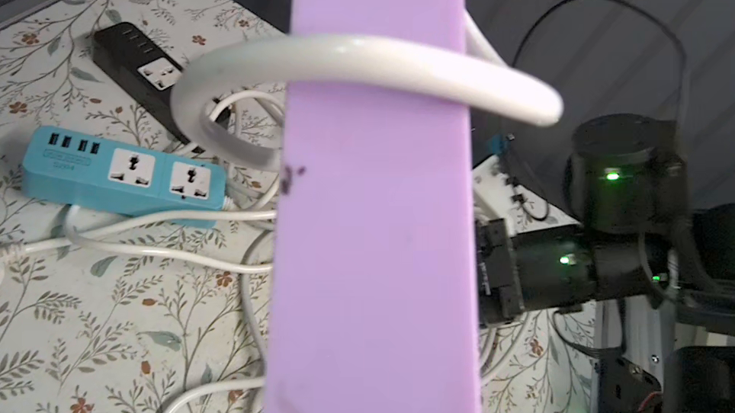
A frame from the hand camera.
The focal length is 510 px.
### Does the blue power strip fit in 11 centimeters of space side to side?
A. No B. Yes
B. Yes

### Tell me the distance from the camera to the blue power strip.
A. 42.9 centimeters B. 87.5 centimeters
A. 42.9 centimeters

